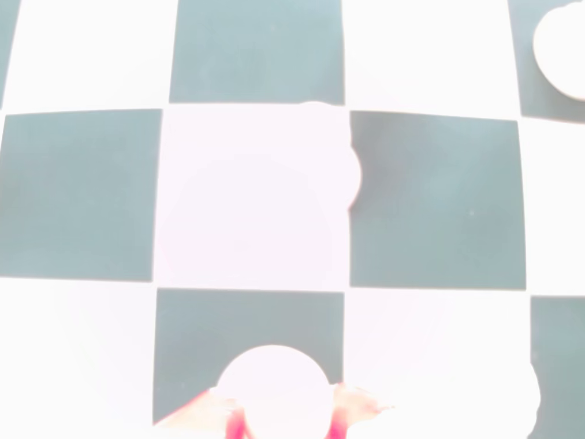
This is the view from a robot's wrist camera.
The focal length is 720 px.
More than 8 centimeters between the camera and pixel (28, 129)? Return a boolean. True
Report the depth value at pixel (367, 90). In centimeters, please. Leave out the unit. 14.9
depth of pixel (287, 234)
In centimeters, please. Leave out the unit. 14.2
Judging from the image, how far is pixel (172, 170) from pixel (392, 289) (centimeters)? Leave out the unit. 5.1
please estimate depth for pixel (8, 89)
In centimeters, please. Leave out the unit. 14.9
